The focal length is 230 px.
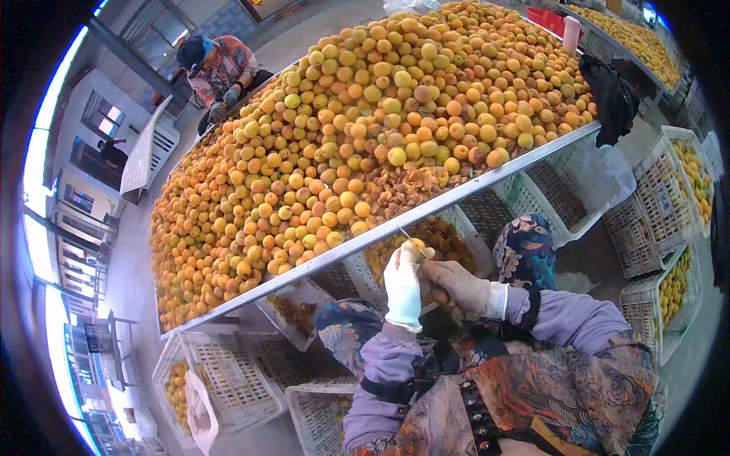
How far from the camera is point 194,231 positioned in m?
0.653

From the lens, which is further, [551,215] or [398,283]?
[551,215]

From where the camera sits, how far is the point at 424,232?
2.622 ft

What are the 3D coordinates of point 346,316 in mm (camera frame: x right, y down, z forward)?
(-56, 163, 437)

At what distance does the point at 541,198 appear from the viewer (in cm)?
56.9

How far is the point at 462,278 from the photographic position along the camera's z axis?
0.337m

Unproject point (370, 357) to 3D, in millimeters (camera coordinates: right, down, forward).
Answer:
(-7, 190, 322)

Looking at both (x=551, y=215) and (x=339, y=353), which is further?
(x=551, y=215)

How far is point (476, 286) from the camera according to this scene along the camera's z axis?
0.327 metres

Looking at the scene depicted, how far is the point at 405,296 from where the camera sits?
347 millimetres

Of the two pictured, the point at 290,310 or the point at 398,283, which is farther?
the point at 290,310

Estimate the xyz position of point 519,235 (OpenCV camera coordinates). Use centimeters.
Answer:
(27.3, 0.4, 38.1)

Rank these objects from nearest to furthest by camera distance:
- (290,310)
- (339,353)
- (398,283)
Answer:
(398,283) → (339,353) → (290,310)

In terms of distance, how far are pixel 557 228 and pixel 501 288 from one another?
1.461 ft

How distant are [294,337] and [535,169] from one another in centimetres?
125.1

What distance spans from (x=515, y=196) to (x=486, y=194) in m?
0.154

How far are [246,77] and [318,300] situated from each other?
120.1cm

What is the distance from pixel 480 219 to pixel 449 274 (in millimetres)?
625

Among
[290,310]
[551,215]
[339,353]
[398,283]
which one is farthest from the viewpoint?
[290,310]

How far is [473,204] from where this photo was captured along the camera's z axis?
89.0 cm

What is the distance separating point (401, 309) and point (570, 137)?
1.865 feet

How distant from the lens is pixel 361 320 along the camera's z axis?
442mm

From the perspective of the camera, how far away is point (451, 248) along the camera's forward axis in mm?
727
